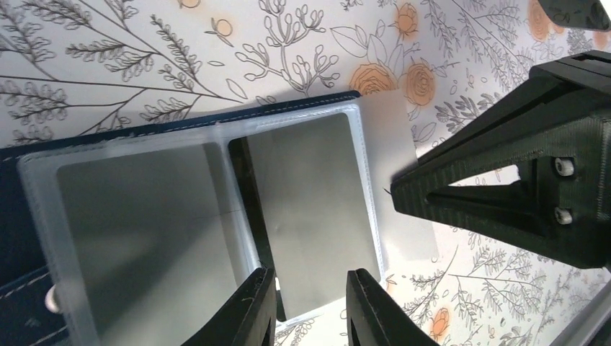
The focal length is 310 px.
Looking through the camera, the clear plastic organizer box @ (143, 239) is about 0.104 metres away.
